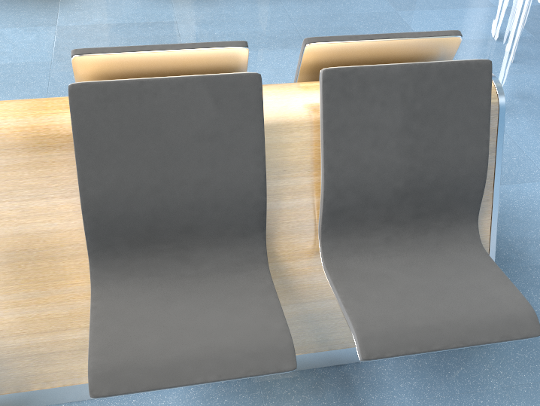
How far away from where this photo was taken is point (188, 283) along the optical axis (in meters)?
1.83

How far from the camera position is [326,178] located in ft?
6.03

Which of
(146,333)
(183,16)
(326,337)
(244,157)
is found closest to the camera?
(146,333)

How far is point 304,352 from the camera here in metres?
2.08

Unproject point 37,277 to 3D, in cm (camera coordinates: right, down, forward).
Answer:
(-64, 20, 183)

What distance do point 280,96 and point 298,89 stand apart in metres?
0.07

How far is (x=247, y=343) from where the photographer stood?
5.37ft

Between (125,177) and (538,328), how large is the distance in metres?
1.14

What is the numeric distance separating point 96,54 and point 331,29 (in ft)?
8.67

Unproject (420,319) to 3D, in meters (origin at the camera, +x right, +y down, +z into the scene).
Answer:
(0.38, 0.30, 1.72)

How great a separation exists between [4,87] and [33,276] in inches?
76.3

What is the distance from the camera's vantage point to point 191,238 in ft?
6.05

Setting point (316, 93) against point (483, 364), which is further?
point (483, 364)

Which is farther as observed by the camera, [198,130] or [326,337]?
[326,337]

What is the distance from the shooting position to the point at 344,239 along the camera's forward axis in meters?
1.94

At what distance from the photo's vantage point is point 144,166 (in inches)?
68.1

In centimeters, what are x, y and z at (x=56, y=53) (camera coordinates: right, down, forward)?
(-122, -85, 378)

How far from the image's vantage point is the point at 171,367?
1.58 metres

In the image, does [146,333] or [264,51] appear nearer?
[146,333]

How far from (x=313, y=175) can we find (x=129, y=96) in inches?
22.3

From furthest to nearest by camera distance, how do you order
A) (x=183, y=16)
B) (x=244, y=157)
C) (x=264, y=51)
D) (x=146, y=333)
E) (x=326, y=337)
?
(x=183, y=16)
(x=264, y=51)
(x=326, y=337)
(x=244, y=157)
(x=146, y=333)

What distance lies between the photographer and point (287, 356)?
64.1 inches

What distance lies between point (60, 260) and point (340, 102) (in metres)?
0.88
